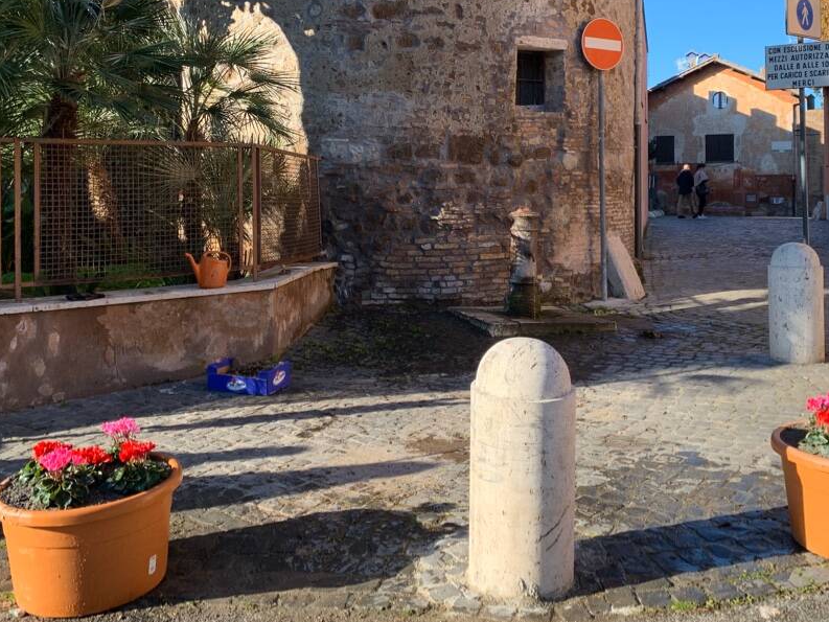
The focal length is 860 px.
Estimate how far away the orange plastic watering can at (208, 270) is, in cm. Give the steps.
Endpoints: (186, 259), (230, 259)
Real size ≈ 35.0 cm
Size in the image = 230 - 186 = 44 px
Depth = focal length · real size / size in the image = 860 · 35.0 / 44 = 684.1 cm
